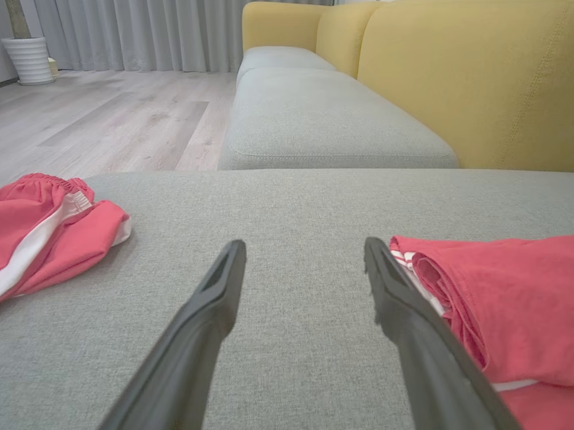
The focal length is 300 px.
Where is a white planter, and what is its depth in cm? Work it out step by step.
Location: (28, 54)
Edge pixels: (13, 63), (48, 55)
Size in pixels = √((48 − 13)² + (63 − 55)²) = 36 px
Actual size ≈ 28.9 cm
Depth = focal length × actual size / size in pixels = 300 × 28.9 / 36 = 240.8 cm
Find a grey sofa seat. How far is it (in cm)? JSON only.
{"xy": [34, 370], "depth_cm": 19.7}
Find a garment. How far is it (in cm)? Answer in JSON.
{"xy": [6, 249], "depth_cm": 25.6}
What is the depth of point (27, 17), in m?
2.636
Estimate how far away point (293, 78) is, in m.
1.182
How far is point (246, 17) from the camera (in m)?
2.465
